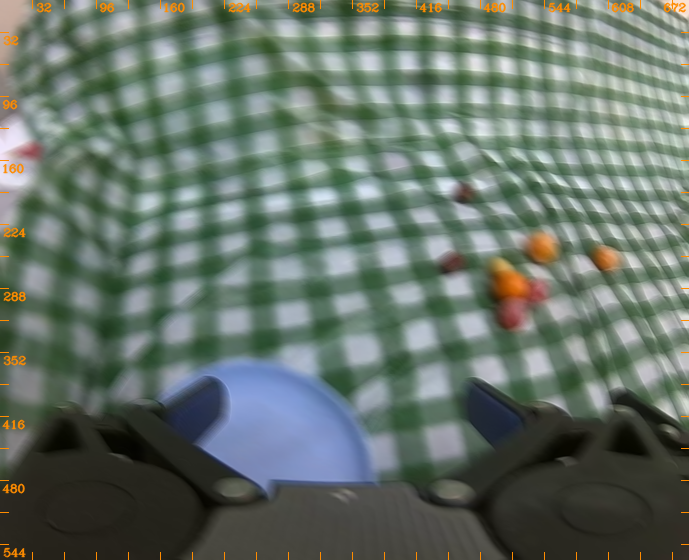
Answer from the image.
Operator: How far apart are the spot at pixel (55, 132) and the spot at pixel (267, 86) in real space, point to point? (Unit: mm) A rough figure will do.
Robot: 295 millimeters
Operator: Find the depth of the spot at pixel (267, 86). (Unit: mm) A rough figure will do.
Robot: 463 millimeters
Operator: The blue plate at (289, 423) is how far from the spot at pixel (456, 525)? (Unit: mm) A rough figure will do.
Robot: 264 millimeters
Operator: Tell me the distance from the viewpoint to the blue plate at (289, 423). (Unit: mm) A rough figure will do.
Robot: 291 millimeters
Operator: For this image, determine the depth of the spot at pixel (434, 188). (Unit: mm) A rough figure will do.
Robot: 498 millimeters
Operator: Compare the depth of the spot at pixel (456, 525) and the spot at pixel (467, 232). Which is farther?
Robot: The spot at pixel (467, 232)
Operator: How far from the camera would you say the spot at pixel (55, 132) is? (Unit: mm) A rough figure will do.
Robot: 303 millimeters
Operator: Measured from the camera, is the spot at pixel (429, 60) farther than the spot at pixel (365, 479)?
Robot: Yes
